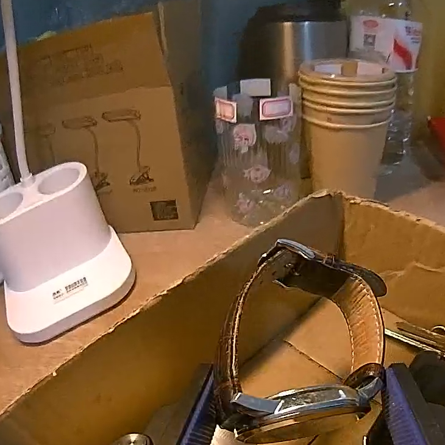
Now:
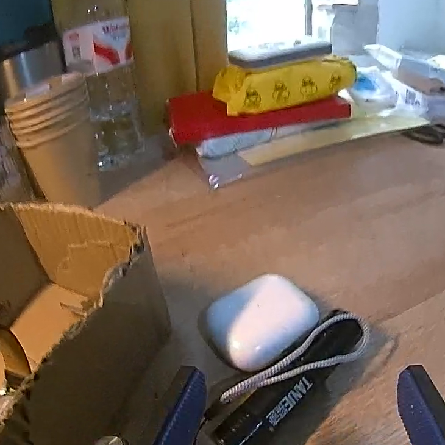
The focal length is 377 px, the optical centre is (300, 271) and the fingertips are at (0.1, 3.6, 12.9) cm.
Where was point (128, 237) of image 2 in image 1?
out of view
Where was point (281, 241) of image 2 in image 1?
out of view
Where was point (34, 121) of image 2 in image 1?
[341, 103]
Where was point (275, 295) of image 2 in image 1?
out of view
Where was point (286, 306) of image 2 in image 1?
out of view
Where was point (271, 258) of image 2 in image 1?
out of view
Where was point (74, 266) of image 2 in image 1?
[402, 283]
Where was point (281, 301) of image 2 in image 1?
out of view
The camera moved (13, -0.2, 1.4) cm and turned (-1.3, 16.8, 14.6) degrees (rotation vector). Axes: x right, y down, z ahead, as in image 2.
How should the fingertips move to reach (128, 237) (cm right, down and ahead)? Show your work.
In image 1: out of view, so can't triangulate
Depth by eye ≈ 16.3 cm
Right of the camera ≈ -8.0 cm
Down from the camera ≈ -1.6 cm
Offset = (right, down, depth) − fingertips = (-8.0, -1.6, 16.3) − (0.1, 3.6, 12.9) = (-8.1, -5.2, 3.4) cm
Is that point where the fingertips would close? no
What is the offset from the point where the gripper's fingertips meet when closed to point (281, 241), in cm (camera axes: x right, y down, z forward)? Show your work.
In image 1: out of view, so can't triangulate
Depth by eye ≈ 25.3 cm
Right of the camera = (x − centre x) × depth / focal length = (281 − 300) × 25.3 / 377 = -1.3 cm
Down from the camera = (y − centre y) × depth / focal length = (241 − 271) × 25.3 / 377 = -2.0 cm
Offset = (right, down, depth) − fingertips = (-1.3, -2.0, 25.3) − (0.1, 3.6, 12.9) = (-1.4, -5.6, 12.4) cm
Is that point where the fingertips would close? no
